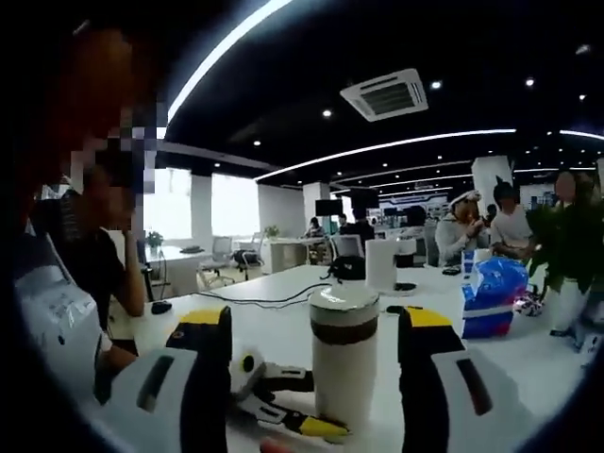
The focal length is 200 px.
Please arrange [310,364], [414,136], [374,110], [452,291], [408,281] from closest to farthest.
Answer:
[310,364], [452,291], [408,281], [374,110], [414,136]

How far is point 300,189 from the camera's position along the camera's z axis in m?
6.792

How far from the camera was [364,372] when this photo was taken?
5.03 inches

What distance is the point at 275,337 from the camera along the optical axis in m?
0.440

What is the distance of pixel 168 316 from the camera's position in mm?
478

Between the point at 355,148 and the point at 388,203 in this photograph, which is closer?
the point at 355,148

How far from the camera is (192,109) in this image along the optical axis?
2.478 meters

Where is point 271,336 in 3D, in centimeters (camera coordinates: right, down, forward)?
(-10.7, 29.5, 44.4)

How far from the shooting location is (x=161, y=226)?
3.539m

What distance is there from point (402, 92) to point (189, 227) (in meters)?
5.072

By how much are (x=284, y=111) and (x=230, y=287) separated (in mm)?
3086

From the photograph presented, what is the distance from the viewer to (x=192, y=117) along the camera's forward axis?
2686mm

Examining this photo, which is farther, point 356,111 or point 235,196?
point 235,196

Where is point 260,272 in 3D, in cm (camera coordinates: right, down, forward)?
(-103.8, 100.6, 379.0)

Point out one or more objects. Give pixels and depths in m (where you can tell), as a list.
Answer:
- cup (343, 368): 0.127 m
- black cable (255, 300)
- white canister (380, 264): 0.713 m
- white table (274, 321): 0.537 m

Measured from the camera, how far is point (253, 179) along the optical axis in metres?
5.954

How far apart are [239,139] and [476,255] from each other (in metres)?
4.368

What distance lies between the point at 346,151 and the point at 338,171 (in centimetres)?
150.7
